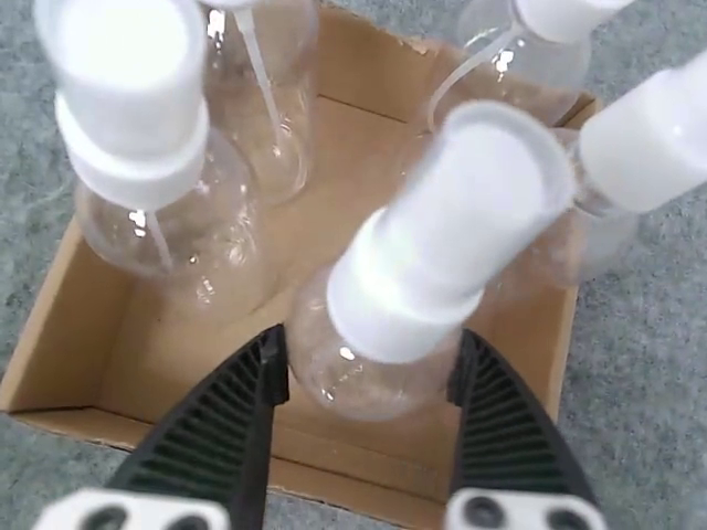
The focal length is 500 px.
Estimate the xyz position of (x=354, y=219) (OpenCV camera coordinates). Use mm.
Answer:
(-4, -21, 227)

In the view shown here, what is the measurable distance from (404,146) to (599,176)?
0.122 m

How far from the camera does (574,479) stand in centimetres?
8.7

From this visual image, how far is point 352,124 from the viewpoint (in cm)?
23.6

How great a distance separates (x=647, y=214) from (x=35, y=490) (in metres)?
0.277

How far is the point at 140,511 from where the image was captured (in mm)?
73

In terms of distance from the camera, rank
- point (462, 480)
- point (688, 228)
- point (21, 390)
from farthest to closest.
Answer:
point (688, 228)
point (21, 390)
point (462, 480)

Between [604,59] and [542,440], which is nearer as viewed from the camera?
[542,440]

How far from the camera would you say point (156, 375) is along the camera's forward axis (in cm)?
20.1

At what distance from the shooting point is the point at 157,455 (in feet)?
0.287

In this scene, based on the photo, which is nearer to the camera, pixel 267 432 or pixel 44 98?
pixel 267 432

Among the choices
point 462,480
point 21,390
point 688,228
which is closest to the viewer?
point 462,480

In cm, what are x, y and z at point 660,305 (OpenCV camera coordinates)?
(12.9, 1.7, 21.7)

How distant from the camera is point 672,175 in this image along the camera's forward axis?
0.355ft

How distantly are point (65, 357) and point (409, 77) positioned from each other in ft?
0.557

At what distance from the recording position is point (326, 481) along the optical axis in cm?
17.3

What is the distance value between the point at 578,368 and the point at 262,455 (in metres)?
0.151

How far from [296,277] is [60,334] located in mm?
90

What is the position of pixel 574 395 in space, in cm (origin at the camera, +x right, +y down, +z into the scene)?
(8.6, 5.3, 20.3)

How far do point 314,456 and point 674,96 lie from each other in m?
0.163

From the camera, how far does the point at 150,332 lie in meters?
0.205

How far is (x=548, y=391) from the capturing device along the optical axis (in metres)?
0.163

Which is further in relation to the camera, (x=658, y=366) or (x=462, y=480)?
(x=658, y=366)
